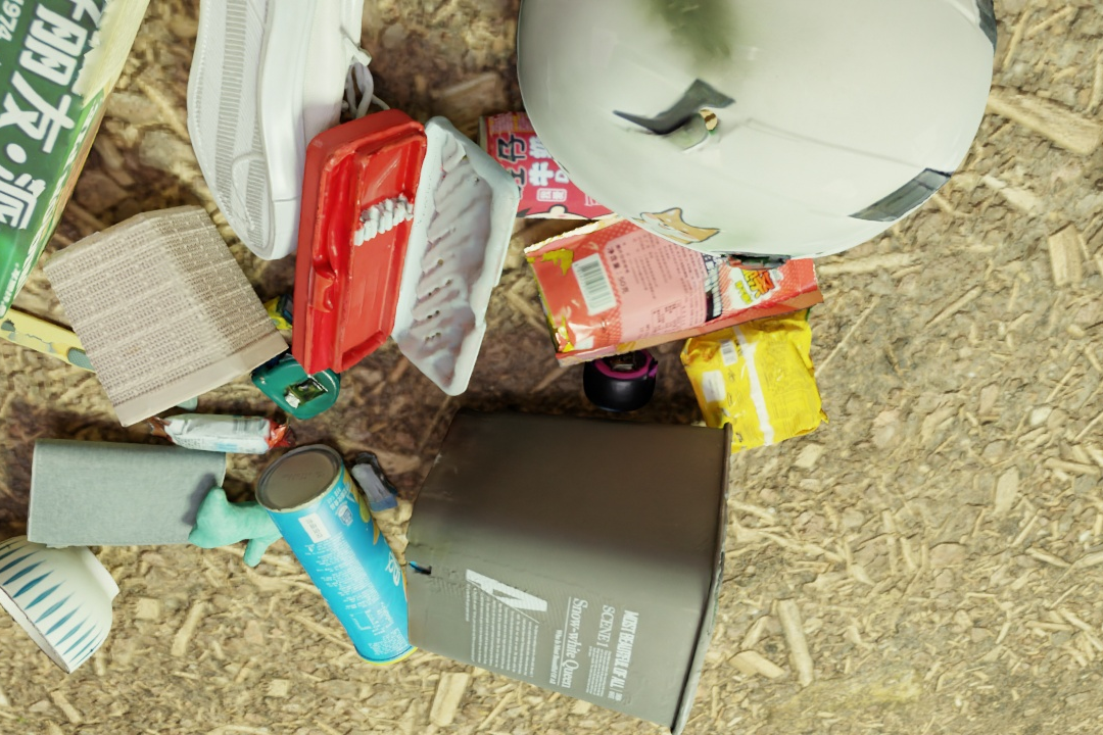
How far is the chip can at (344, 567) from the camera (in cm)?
78.8
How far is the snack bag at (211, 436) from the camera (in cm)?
71.5
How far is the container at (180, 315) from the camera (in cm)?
59.6
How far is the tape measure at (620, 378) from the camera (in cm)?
72.1
